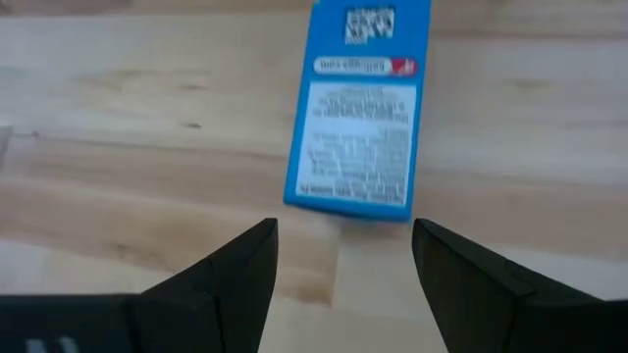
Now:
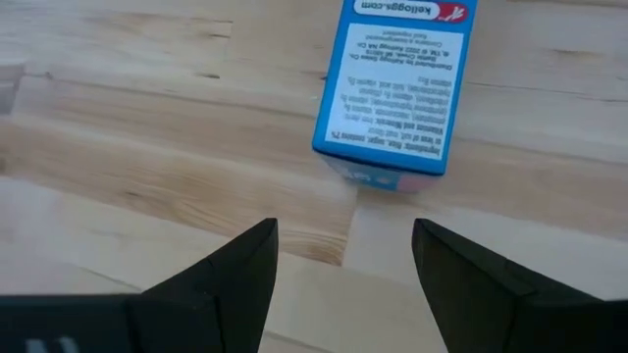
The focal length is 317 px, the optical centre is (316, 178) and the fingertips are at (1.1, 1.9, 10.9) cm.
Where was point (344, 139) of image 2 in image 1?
[314, 193]
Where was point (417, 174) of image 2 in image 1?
[385, 220]
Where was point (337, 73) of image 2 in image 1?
[301, 131]
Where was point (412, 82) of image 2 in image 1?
[373, 135]
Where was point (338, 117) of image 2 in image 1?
[306, 172]
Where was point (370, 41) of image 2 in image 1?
[331, 99]
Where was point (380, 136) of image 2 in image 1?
[346, 188]
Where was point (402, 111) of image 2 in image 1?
[365, 163]
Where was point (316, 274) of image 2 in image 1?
[307, 313]
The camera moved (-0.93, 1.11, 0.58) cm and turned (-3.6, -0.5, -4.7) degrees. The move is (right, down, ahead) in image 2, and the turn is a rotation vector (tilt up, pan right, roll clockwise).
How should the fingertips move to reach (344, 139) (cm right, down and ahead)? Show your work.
Same point in image 1: (314, 193)
Lens distortion: small
With the camera's turn undone = (314, 193) rotated by (3.6, 0.5, 4.7) degrees = (316, 173)
Parallax in y = 173 - 139 = 34 px
Pixels from centre = 173 - 178 = -5 px
Depth = (focal length · move down - pixels from centre · move ahead) / parallax = (317 · 1.11 - (-5) · 0.58) / 34 = (351.87 - (-2.9)) / 34 = 354.77 / 34 = 10.4 cm
Right of the camera = (x - centre x) · depth / focal length = (344 - 316) · 10.4 / 317 = 0.9 cm
Down from the camera = (y - centre y) · depth / focal length = (139 - 178) · 10.4 / 317 = -1.3 cm
Offset = (right, down, depth) - fingertips = (0.9, -1.3, 10.4) - (1.1, 1.9, 10.9) = (-0.2, -3.2, -0.5) cm
Between the fingers? no
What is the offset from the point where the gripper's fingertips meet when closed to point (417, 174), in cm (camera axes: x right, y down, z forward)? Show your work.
Same point in image 1: (385, 220)
Lens distortion: small
With the camera's turn undone = (385, 220) rotated by (3.6, 0.5, 4.7) degrees = (385, 206)
Parallax in x = 385 - 417 = -32 px
Pixels from centre = 385 - 316 = 69 px
Depth = (focal length · move right - pixels from centre · move ahead) / parallax = (317 · (-0.93) - 69 · 0.58) / (-32) = (-294.81 - 40.02) / (-32) = -334.83 / (-32) = 10.5 cm
Right of the camera = (x - centre x) · depth / focal length = (417 - 316) · 10.5 / 317 = 3.3 cm
Down from the camera = (y - centre y) · depth / focal length = (174 - 178) · 10.5 / 317 = -0.1 cm
Offset = (right, down, depth) - fingertips = (3.3, -0.1, 10.5) - (1.1, 1.9, 10.9) = (2.2, -2.0, -0.4) cm
Between the fingers? no
